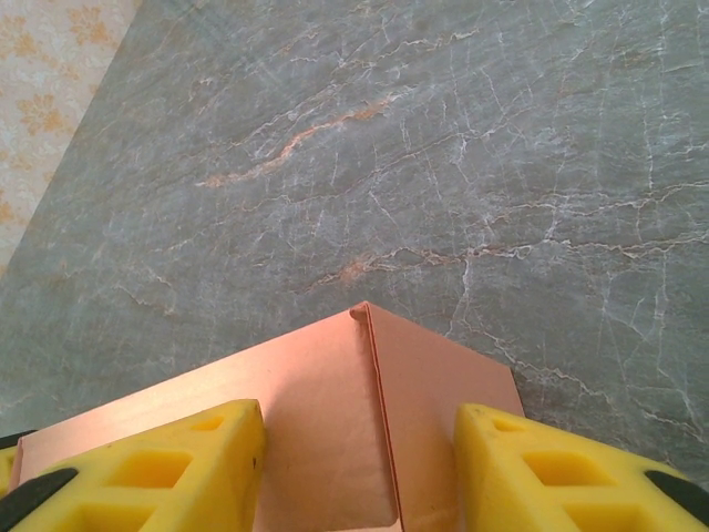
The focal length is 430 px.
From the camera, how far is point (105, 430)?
0.134m

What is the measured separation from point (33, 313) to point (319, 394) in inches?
19.46

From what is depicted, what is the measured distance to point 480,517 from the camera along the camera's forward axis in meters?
0.079

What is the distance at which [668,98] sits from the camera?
0.536ft

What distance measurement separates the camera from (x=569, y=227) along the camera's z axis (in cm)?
16.8

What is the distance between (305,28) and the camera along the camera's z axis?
32.8 centimetres

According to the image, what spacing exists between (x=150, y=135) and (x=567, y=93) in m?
0.387

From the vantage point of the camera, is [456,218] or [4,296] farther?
[4,296]

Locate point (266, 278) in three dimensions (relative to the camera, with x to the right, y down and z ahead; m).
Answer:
(-0.055, 0.010, 0.259)

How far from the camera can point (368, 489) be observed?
0.076m

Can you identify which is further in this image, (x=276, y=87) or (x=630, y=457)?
(x=276, y=87)

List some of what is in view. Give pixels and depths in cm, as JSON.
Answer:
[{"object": "box", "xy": [322, 388], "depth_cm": 8.8}]

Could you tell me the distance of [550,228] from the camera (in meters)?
0.173

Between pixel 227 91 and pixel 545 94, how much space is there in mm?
270

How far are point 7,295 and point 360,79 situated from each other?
1.685ft

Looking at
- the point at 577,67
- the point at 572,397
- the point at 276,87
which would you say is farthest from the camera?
the point at 276,87

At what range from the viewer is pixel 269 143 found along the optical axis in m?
0.305

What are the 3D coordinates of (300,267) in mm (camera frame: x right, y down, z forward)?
(-33, 3, 245)
